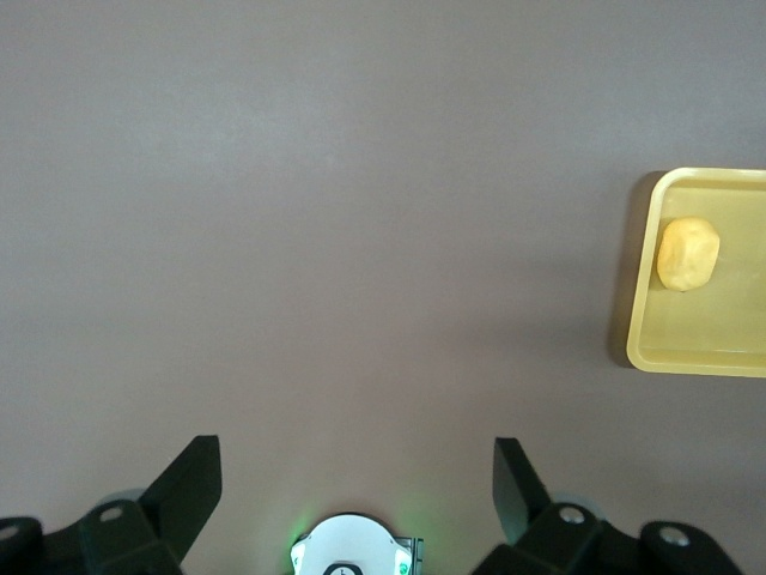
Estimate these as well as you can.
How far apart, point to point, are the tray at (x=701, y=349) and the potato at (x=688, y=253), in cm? 15.6
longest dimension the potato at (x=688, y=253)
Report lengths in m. 0.088
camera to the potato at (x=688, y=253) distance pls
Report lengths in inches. 21.5
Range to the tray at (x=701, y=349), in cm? 61.8
